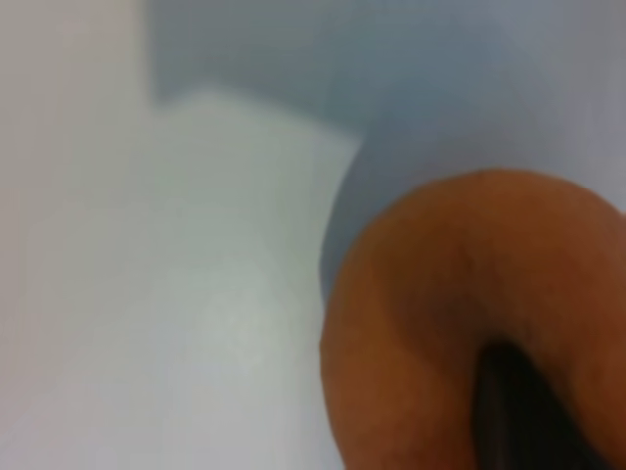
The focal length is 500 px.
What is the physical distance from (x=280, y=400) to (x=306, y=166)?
8.9 centimetres

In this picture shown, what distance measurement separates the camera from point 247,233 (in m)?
0.180

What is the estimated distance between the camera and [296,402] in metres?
0.192

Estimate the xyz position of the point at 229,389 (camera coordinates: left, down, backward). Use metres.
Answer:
(0.033, 0.062, -0.189)

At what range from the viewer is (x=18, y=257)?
0.178m

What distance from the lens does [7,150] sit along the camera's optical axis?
17.2cm

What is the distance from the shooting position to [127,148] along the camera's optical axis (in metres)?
0.173

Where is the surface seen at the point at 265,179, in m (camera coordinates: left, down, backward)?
(0.018, -0.016, -0.177)

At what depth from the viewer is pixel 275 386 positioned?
190 millimetres

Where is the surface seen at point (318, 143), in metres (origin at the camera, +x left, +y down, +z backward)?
(-0.001, -0.028, -0.176)

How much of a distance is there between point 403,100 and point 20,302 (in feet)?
0.505

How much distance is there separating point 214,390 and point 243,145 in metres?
0.092

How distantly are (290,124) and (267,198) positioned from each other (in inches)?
1.06

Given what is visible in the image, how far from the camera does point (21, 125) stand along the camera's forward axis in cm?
17.1

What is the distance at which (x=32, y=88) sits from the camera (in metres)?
0.169

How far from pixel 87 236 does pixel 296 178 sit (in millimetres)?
76

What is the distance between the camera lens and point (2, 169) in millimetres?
173

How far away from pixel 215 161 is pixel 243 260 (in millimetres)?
37
